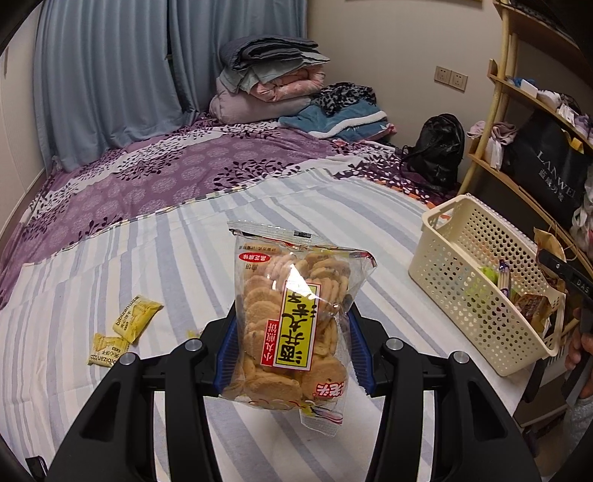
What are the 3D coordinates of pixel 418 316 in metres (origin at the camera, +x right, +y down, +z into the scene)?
(0.173, 0.107, 0.286)

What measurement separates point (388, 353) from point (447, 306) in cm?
29.2

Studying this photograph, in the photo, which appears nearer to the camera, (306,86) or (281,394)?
(281,394)

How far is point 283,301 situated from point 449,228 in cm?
41.2

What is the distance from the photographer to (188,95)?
1.07 m

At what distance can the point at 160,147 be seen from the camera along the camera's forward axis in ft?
3.13

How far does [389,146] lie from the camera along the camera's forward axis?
1.15 meters

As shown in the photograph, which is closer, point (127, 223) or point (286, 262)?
point (286, 262)

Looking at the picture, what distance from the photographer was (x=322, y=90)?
1161mm

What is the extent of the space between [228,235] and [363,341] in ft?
1.23

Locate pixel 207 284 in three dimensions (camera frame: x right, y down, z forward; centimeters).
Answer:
(-13.2, 6.4, 32.5)

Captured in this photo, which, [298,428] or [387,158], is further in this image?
[387,158]

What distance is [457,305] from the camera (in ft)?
0.86

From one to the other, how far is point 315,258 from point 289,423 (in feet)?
0.65

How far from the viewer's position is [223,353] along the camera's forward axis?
7.2 centimetres

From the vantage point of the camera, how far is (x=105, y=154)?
950 millimetres

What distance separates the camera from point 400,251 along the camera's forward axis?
0.38 m

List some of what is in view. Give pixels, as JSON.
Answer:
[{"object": "bed", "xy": [151, 237]}]
